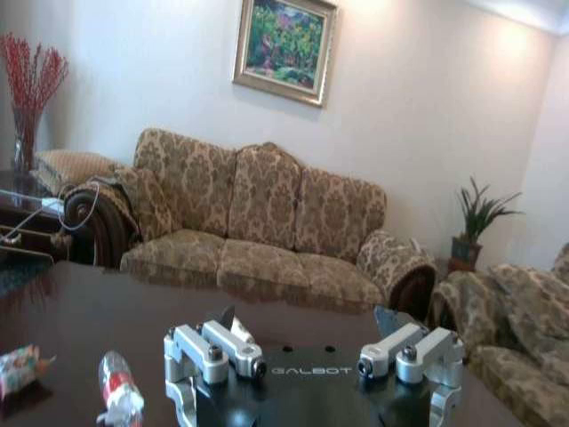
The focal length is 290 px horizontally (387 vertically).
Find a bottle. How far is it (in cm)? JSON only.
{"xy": [123, 399], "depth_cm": 63.7}
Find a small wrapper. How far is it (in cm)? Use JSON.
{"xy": [22, 366], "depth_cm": 65.1}
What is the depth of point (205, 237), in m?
2.10
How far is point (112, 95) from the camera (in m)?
2.40
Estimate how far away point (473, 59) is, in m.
2.77
